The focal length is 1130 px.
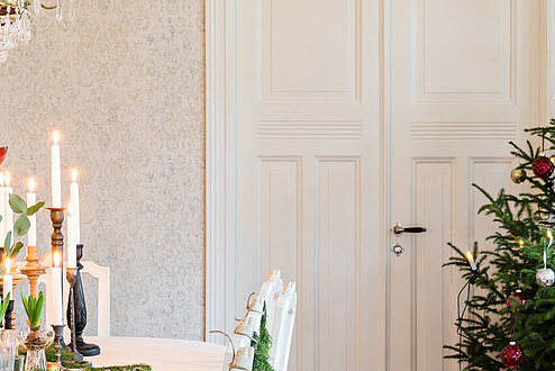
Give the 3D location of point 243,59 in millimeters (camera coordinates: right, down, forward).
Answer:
(-135, -500, 4491)

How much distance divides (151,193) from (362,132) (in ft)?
2.84

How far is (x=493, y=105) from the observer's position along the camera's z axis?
4446 mm

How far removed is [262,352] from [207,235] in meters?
2.89

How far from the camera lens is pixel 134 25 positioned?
14.6 ft

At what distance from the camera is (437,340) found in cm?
445

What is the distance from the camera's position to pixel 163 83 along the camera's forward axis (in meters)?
4.44

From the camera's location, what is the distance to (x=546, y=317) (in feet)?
11.5

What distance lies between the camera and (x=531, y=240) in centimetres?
363

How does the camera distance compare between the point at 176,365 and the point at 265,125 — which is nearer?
the point at 176,365

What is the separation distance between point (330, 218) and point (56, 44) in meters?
1.27

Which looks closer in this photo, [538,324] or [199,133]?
[538,324]

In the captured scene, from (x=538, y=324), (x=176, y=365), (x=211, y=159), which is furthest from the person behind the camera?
(x=211, y=159)

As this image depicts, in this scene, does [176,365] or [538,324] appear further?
[538,324]

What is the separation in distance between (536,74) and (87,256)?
6.27 ft

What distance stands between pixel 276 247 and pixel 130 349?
1346 mm

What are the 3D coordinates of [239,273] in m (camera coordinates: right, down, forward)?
(-0.15, 0.35, 4.49)

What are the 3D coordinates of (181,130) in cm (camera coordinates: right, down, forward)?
(-37, -21, 443)

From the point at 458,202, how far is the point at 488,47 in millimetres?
626

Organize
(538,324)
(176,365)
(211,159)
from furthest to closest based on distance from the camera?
(211,159) → (538,324) → (176,365)

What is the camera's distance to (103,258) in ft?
14.6

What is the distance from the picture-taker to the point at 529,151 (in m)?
4.19

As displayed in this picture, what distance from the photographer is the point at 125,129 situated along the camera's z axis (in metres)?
4.44
